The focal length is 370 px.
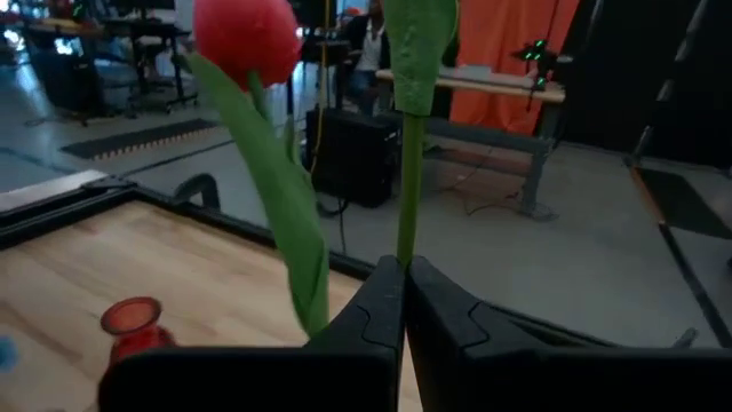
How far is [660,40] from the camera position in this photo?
360.4 cm

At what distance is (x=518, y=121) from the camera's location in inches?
101.81

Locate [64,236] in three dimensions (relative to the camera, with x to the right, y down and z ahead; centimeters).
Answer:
(-42.4, 3.8, 50.9)

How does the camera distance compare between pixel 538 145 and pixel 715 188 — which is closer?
pixel 538 145

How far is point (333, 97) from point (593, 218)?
217.4cm

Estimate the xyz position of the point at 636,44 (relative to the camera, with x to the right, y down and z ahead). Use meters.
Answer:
(2.684, -1.653, 3.684)

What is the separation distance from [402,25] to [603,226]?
9.615ft

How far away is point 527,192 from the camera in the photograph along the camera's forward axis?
2.61 m

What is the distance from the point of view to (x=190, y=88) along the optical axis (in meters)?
4.58

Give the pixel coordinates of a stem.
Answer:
(408,182)

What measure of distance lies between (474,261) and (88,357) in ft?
6.16

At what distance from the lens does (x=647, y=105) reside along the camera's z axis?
12.643ft

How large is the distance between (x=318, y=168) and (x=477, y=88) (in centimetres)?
116.4

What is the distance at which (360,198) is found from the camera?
2469 millimetres

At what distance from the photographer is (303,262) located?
129mm

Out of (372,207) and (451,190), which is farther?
(451,190)

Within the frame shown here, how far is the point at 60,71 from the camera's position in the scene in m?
3.57

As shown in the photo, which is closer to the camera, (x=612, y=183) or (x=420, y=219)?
(x=420, y=219)
